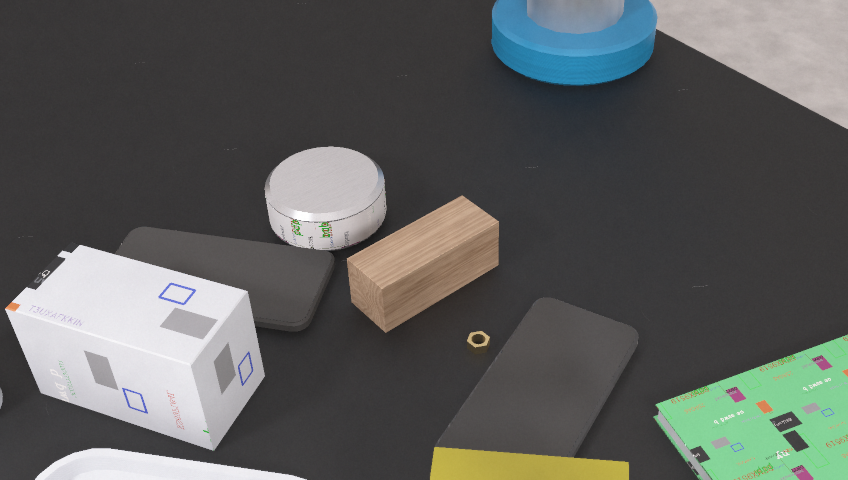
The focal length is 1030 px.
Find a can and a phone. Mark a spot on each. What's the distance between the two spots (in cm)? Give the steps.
Can: pixel (326, 198), depth ≈ 71.3 cm
Phone: pixel (544, 383), depth ≈ 61.6 cm
Difference across the image ≈ 18.0 cm
Depth difference = 71.3 − 61.6 = 9.7 cm
Straight-line distance = √(difference across the image² + depth difference²) = √(18.0² + 9.7²) = 20.4 cm
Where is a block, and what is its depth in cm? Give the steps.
Pixel: (423, 262)
Edge pixels: (353, 303), (494, 218)
Apparent size = √((494 − 353)² + (303 − 218)²) = 165 px
Actual size ≈ 10.9 cm
Depth = focal length × actual size / apparent size = 1030 × 10.9 / 165 = 68.0 cm
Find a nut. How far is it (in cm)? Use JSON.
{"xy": [476, 338], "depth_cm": 65.3}
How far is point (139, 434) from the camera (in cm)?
60.8
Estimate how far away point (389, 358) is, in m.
0.65
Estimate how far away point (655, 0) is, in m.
2.31
